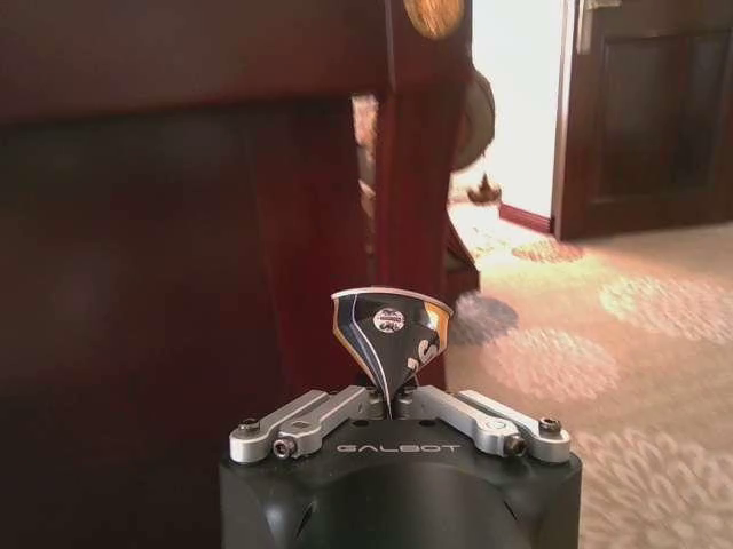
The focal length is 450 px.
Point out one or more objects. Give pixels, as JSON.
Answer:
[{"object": "crushed can", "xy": [389, 334]}]

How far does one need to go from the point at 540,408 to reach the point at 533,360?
0.191m

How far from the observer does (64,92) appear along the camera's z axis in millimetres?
277

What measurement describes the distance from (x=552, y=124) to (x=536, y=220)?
0.434 m

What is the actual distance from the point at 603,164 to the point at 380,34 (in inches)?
72.00

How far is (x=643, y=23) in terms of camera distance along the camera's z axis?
165.2cm

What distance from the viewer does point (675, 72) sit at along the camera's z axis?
1.722 meters

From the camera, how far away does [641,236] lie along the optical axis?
1901 mm

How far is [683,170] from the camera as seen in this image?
1.859 metres

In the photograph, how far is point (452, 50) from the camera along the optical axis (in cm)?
32.7

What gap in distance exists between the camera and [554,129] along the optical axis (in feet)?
6.149

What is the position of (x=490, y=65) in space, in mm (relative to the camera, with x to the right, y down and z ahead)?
(730, -1206, 2524)

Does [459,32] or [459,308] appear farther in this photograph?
[459,308]

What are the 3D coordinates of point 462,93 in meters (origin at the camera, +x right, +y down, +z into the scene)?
(0.081, -0.151, 0.363)

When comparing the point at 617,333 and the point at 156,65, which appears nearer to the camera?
the point at 156,65

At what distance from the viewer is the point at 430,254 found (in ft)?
1.472

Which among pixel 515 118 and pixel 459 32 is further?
pixel 515 118

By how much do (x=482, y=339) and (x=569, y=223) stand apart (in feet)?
3.117
